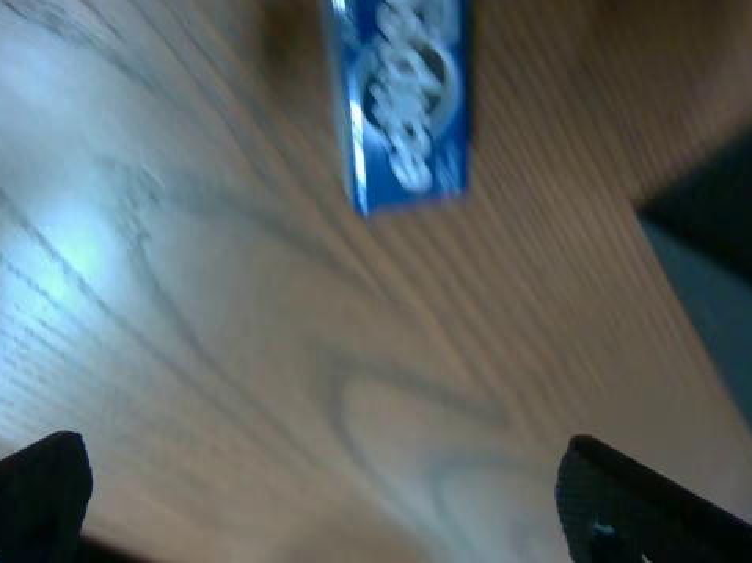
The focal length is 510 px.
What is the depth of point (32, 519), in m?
0.079
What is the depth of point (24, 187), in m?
0.164
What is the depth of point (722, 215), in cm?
17.3
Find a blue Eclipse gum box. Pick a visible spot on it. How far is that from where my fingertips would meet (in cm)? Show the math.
Where the fingertips would meet: at (314, 461), depth ≈ 9.5 cm
Blue Eclipse gum box: at (397, 39), depth ≈ 13.5 cm
Ahead = object depth - fingertip depth = 13.5 - 9.5 = 4.0 cm
Right of the fingertips ≈ 2.2 cm
Down from the fingertips ≈ -9.8 cm
Straight-line distance = sqrt(ahead^2 + right^2 + down^2) = sqrt(4.0^2 + 2.2^2 + (-9.8)^2) = 10.8 cm
